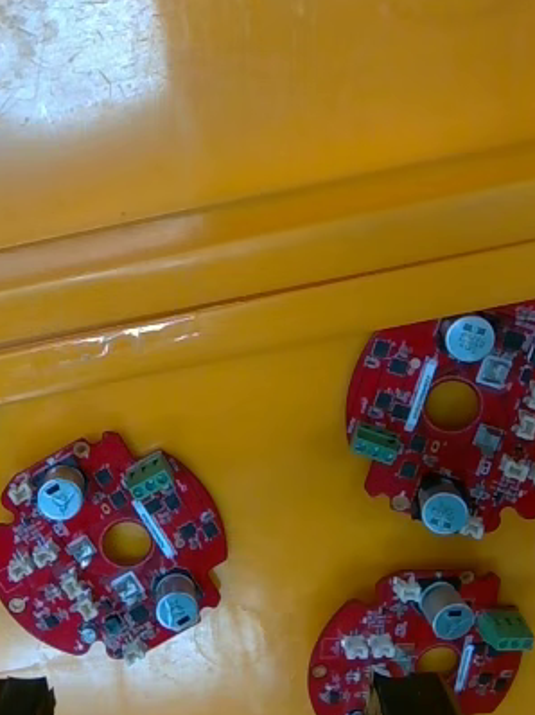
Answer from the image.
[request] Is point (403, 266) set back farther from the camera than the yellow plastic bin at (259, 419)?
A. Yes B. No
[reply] B.
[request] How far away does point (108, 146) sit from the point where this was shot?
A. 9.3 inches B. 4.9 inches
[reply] A.
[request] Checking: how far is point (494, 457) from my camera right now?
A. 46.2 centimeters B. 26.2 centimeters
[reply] B.
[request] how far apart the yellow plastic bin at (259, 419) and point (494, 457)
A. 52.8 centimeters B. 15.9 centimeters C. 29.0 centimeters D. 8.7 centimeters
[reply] D.
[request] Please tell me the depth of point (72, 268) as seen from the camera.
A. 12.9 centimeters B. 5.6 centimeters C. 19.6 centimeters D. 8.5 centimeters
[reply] C.
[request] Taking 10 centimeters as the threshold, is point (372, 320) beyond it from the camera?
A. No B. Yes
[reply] B.
